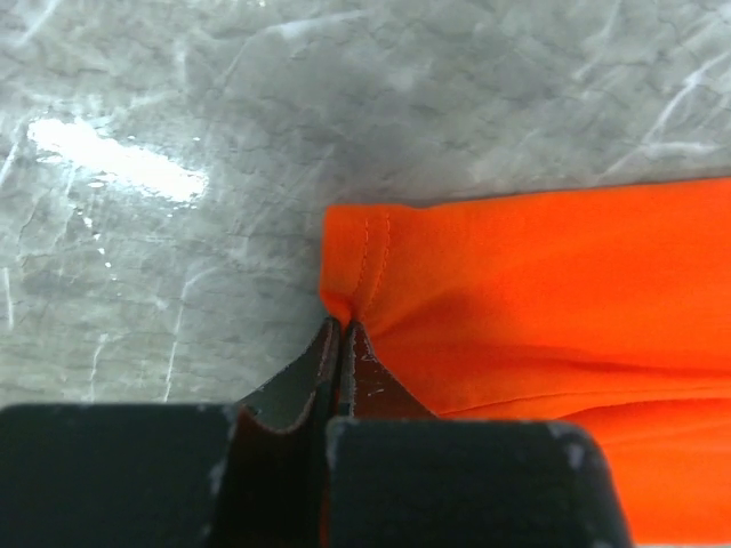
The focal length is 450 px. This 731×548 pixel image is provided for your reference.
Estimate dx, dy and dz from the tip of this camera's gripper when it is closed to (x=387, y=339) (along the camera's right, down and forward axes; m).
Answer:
(0.014, 0.004, 0.005)

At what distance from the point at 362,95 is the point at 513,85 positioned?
1.73 inches

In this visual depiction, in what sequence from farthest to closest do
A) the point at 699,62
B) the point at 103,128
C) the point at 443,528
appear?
the point at 699,62 → the point at 103,128 → the point at 443,528

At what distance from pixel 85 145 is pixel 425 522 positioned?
0.125m

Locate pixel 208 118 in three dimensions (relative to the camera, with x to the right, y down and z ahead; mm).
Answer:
(-41, -42, 117)

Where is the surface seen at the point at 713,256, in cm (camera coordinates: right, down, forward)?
(12.4, -0.7, 15.7)

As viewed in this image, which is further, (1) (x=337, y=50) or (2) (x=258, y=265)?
(2) (x=258, y=265)

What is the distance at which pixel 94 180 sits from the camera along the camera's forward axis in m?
0.119

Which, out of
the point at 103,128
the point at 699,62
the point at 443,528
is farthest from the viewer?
the point at 699,62

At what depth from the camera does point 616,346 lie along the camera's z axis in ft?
0.543

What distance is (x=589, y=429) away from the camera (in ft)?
0.602

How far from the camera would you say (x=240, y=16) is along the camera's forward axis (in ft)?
0.355

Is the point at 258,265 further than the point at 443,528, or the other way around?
the point at 258,265

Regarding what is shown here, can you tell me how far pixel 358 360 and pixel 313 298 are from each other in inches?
1.79

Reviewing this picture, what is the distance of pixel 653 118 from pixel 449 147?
6.8 centimetres

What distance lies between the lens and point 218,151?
0.398 feet

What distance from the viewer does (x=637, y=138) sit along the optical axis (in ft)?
0.466

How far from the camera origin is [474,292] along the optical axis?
0.494ft

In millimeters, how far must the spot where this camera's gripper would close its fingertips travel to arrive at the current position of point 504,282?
56

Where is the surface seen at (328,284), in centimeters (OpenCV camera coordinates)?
(-1.1, 0.3, 14.4)

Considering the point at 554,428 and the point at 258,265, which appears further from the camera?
the point at 258,265

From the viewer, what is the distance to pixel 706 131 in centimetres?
14.5

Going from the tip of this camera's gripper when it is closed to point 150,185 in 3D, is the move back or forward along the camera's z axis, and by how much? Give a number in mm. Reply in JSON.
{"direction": "back", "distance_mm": 27}

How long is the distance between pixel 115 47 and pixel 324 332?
0.089 metres

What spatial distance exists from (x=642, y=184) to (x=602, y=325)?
5.1cm

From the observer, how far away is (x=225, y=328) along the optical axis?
0.478 ft

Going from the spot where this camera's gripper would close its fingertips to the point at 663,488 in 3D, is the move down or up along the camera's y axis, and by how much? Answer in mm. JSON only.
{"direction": "down", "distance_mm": 85}
